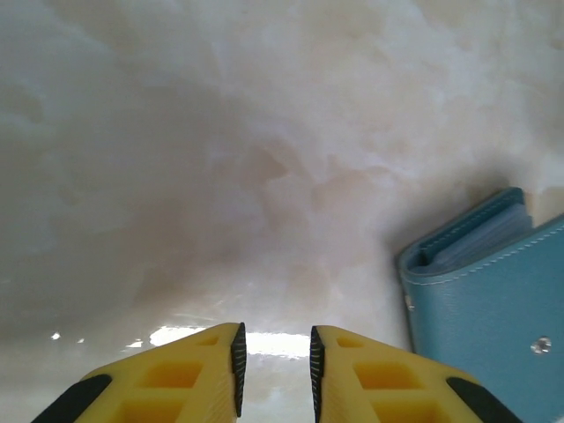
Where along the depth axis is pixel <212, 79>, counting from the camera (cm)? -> 10.1 centimetres or so.
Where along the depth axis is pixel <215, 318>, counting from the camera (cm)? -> 11.5 centimetres or so.
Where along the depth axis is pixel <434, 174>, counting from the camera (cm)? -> 13.9 centimetres or so.
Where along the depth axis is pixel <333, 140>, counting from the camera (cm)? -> 11.9 centimetres or so.
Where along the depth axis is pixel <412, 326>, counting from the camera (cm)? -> 13.6 centimetres or so.
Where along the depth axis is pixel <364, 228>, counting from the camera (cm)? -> 13.1 centimetres or so.
